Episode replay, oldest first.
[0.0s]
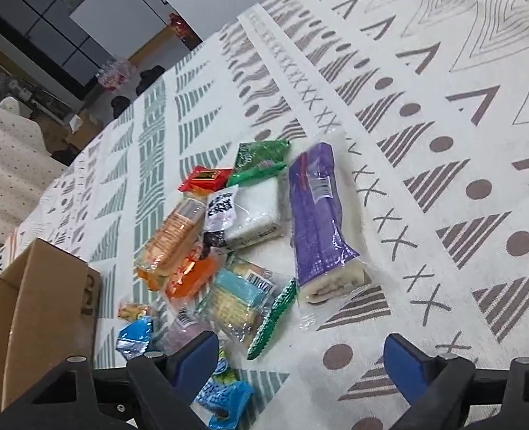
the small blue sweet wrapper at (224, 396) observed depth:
7.9 inches
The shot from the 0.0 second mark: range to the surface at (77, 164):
27.2 inches
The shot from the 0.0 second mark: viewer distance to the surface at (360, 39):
13.5 inches
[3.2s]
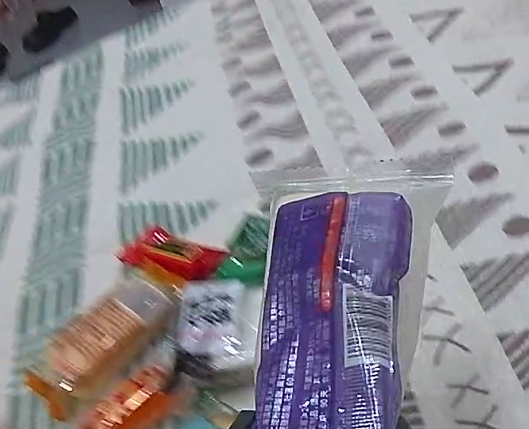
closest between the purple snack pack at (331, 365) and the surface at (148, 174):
the purple snack pack at (331, 365)
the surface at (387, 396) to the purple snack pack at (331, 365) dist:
0.6 inches
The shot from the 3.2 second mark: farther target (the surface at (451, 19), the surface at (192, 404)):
the surface at (451, 19)
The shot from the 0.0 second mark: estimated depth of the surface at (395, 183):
9.1 inches
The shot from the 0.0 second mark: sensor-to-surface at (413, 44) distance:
11.5 inches
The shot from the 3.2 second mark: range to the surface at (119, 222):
16.2 inches
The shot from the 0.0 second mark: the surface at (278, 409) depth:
7.6 inches
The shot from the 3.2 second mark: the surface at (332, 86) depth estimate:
17.3 inches
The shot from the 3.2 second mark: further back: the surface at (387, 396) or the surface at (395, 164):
the surface at (395, 164)
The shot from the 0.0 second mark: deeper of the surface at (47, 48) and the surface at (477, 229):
the surface at (47, 48)
